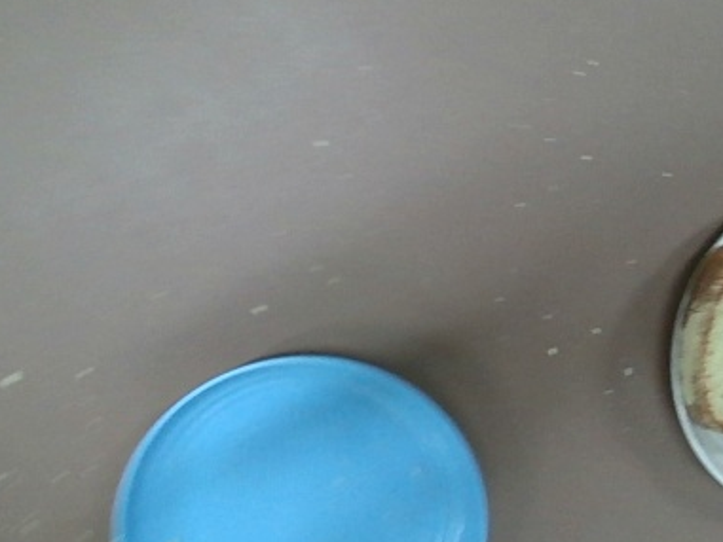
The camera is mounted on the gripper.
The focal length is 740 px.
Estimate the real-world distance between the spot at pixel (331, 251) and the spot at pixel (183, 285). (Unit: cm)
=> 8.0
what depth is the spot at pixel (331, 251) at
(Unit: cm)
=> 39.0
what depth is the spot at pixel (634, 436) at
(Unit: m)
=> 0.417
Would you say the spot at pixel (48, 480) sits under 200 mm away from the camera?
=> No
